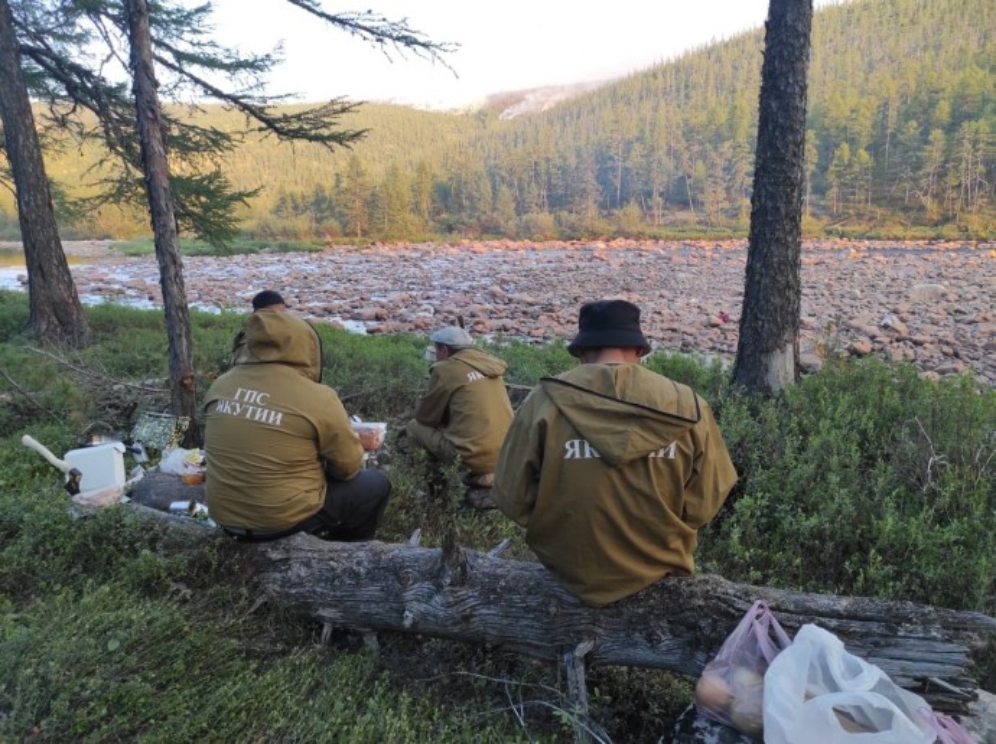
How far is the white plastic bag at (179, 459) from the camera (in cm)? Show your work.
Edge pixels: (159, 462), (204, 460)
Physical size ≈ 35.3 cm
Size in pixels = √((204 - 159)² + (462 - 460)²) = 45 px
Focal length ≈ 610 px
Distance = focal length × physical size / size in pixels = 610 × 35.3 / 45 = 478.5 cm
